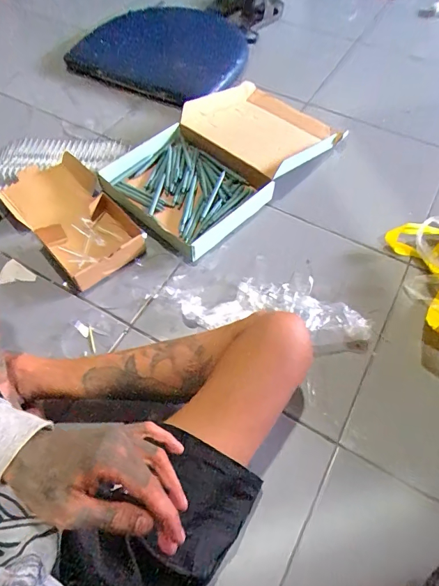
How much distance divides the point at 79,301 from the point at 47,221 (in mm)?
190

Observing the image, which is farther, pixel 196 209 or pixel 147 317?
pixel 196 209

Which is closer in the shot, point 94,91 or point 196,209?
point 196,209

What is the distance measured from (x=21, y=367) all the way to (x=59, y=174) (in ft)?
1.602

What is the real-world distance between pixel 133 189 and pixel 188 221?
0.148 meters

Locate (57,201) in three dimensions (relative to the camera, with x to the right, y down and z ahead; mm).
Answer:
(-344, -193, 823)

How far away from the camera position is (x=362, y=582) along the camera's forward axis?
1.705 feet

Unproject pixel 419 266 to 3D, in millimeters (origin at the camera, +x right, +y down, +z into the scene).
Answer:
(397, -52, 769)

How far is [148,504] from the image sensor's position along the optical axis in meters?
0.314

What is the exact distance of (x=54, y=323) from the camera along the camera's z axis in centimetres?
70.3

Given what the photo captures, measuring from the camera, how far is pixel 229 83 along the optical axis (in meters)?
0.992

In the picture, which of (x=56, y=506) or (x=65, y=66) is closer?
(x=56, y=506)

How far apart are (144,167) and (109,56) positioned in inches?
11.95

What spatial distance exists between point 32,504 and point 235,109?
0.943 m

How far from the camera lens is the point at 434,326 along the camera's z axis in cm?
63.9

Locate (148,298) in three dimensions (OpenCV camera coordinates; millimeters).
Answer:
(-132, 11, 715)

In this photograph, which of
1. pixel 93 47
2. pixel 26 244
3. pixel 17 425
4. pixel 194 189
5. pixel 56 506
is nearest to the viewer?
pixel 56 506

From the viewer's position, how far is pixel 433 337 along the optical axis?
649mm

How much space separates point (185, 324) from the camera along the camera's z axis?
699 mm

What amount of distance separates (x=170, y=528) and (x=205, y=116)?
84.9 centimetres

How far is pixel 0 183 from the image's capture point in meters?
0.867

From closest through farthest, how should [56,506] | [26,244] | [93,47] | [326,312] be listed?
[56,506] < [326,312] < [26,244] < [93,47]

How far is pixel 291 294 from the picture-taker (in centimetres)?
72.1
